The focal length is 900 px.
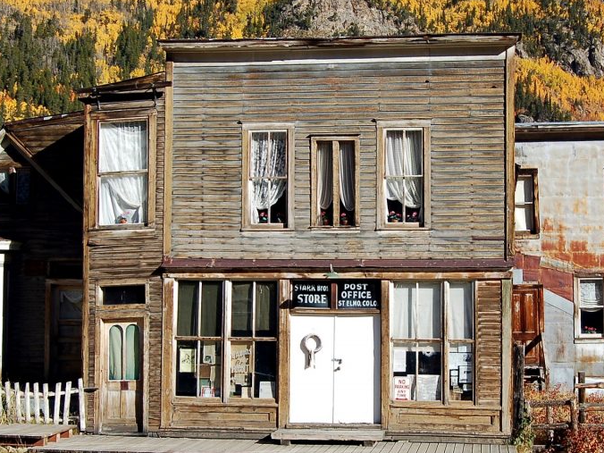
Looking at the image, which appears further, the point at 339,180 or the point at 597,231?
the point at 597,231

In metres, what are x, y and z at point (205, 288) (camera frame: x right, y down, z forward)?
(-1.85, 1.18, 17.20)

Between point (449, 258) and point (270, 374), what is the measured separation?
4.01 meters

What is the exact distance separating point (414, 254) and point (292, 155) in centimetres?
298

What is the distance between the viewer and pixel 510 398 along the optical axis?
1597 centimetres

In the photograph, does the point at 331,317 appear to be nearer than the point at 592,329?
Yes

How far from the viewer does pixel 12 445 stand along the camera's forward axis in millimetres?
16136

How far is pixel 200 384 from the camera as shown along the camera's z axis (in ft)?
55.9

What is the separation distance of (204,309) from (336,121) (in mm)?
4396

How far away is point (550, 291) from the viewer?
2391cm

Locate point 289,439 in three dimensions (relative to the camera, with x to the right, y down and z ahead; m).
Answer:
(-0.21, 3.78, 15.94)

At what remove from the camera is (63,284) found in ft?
70.7

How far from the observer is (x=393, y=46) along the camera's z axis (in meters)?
16.7

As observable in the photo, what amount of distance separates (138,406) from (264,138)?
5.66m

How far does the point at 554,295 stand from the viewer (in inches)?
939

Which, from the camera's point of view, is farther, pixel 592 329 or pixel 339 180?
pixel 592 329

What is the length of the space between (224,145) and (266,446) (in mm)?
5723

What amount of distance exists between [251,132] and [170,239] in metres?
2.59

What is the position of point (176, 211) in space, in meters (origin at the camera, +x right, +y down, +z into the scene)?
(-2.42, -0.29, 17.38)

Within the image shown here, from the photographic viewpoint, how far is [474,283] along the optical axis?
16.3m

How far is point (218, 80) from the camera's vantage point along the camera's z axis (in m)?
17.4
